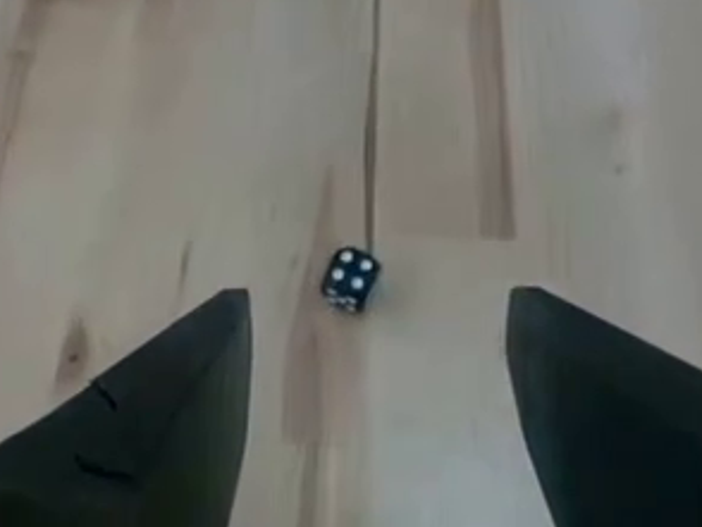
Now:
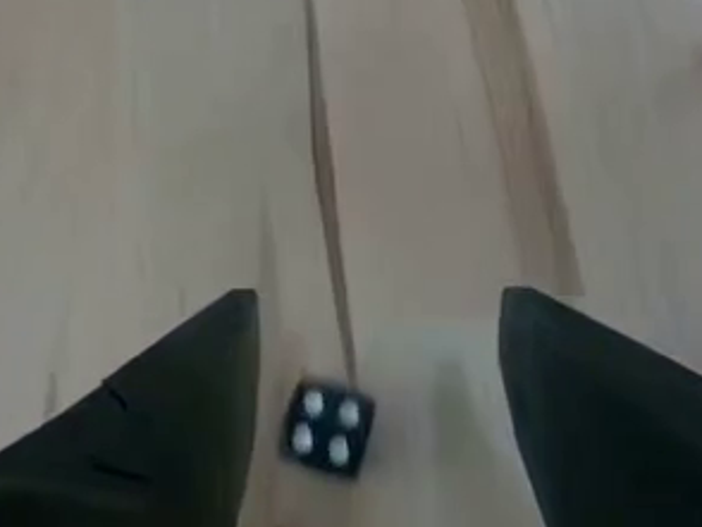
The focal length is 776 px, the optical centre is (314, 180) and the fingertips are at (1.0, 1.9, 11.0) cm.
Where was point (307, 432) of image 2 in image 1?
[338, 276]
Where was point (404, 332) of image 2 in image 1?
[405, 237]
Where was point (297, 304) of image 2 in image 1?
[340, 212]
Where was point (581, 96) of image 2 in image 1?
[535, 126]
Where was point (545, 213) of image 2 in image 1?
[501, 188]
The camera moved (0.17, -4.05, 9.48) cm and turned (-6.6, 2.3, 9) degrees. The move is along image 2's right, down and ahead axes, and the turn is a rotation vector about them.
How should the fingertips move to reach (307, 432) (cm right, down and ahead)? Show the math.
In image 1: (338, 276)
Lens distortion: small
With the camera's turn undone = (338, 276) rotated by (6.6, -2.3, -9) degrees = (314, 184)
Shift in y = 184 - 432 = -248 px
Pixels from centre = 184 - 180 = 4 px
Depth = (focal length * move down - pixels from centre * move ahead) / shift = (776 * (-4.05) - 4 * 9.48) / (-248) = (-3142.8 - 37.92) / (-248) = -3180.72 / (-248) = 12.8 cm
Right of the camera = (x - centre x) * depth / focal length = (307 - 314) * 12.8 / 776 = -0.1 cm
Down from the camera = (y - centre y) * depth / focal length = (432 - 180) * 12.8 / 776 = 4.2 cm
Offset = (right, down, depth) - fingertips = (-0.1, 4.2, 12.8) - (1.0, 1.9, 11.0) = (-1.1, 2.3, 1.8) cm
Between the fingers? no
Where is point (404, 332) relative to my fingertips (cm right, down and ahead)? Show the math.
In image 1: (405, 237)
Lens distortion: small
With the camera's turn undone = (405, 237) rotated by (6.6, -2.3, -9) degrees = (374, 135)
Shift in y = 135 - 332 = -197 px
Pixels from centre = 135 - 180 = -45 px
Depth = (focal length * move down - pixels from centre * move ahead) / shift = (776 * (-4.05) - (-45) * 9.48) / (-197) = (-3142.8 - (-426.6)) / (-197) = -2716.2 / (-197) = 13.8 cm
Right of the camera = (x - centre x) * depth / focal length = (404 - 314) * 13.8 / 776 = 1.6 cm
Down from the camera = (y - centre y) * depth / focal length = (332 - 180) * 13.8 / 776 = 2.7 cm
Offset = (right, down, depth) - fingertips = (1.6, 2.7, 13.8) - (1.0, 1.9, 11.0) = (0.6, 0.8, 2.8) cm
Between the fingers? no
